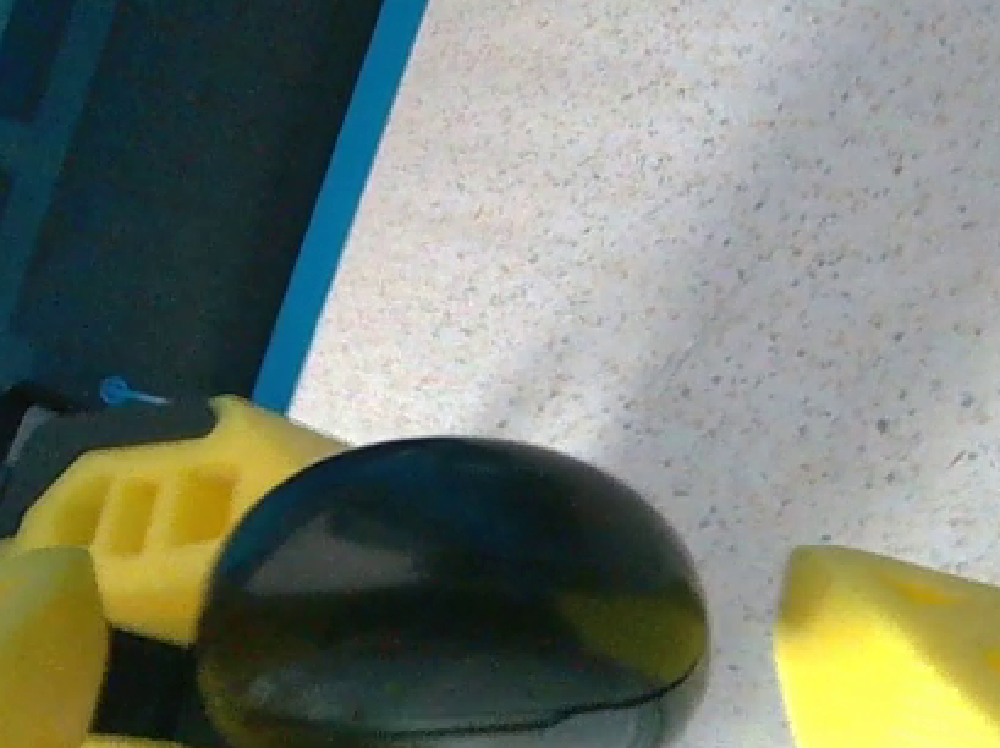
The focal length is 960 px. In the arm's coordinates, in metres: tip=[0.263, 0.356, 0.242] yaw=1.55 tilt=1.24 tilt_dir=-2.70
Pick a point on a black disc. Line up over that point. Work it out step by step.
Black disc: pixel (458, 590)
Going straight down, the gripper lands at: (438, 597)
Error right in the image: about 0.017 m
Error up in the image: about -0.004 m
Image right, in the arm's axes = (cos(yaw), sin(yaw)) = (cos(1.55), sin(1.55)) = (0.021, 1.000)
Image up, in the arm's axes = (-sin(yaw), cos(yaw)) = (-1.000, 0.021)
Move = error right * image right + error up * image up = 0.017 * (0.021, 1.000) + (-0.004) * (-1.000, 0.021) = (0.004, 0.017) m
New position = tip + move = (0.263, 0.356) + (0.004, 0.017) = (0.267, 0.373) m
Length of the move = sqrt(0.004^2 + 0.017^2) = 0.017 m
Already lined up (within 0.02 m)? 0.017 < 0.02, so yes
